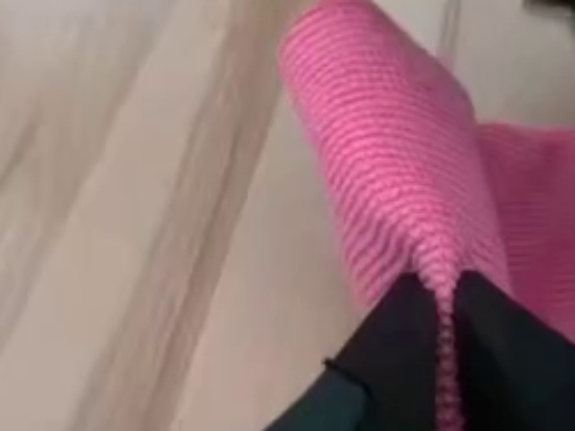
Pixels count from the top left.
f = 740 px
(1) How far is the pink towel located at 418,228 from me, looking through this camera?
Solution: 10.8 cm
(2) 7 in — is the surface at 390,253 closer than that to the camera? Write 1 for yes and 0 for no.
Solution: 1
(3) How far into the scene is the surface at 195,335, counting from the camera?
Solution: 17.6 cm
